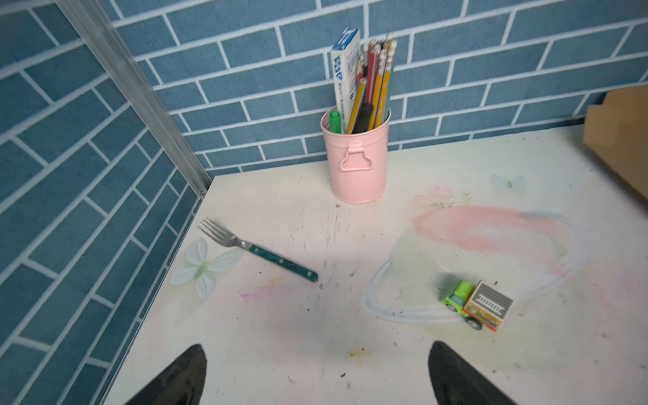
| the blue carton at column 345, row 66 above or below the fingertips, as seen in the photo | above |
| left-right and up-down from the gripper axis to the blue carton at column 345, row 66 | 3.7 cm to the right / 11.7 cm up |
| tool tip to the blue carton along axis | 23.0 cm |
